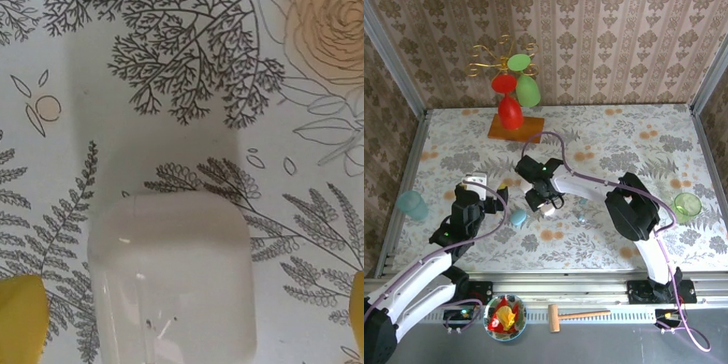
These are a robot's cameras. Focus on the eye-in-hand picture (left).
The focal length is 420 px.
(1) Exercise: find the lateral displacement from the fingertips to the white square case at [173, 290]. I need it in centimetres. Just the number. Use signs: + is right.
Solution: -0.6
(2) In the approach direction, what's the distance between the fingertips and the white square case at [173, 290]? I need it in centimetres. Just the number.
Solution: 1.0
